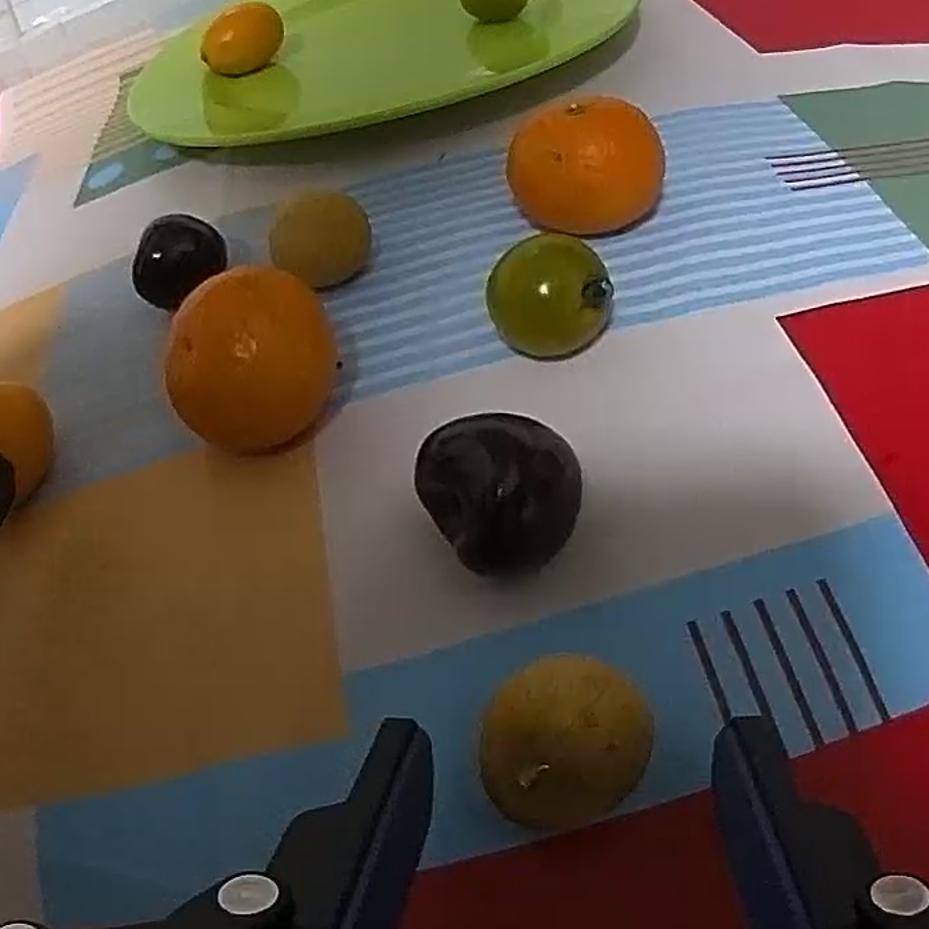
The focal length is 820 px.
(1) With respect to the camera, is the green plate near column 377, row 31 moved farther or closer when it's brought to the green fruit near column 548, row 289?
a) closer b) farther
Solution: a) closer
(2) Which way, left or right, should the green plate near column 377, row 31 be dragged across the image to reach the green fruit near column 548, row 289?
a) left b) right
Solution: b) right
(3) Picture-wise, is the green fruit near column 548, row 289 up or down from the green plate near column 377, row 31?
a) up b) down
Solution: b) down
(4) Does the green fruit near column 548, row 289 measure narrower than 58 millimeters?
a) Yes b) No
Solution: a) Yes
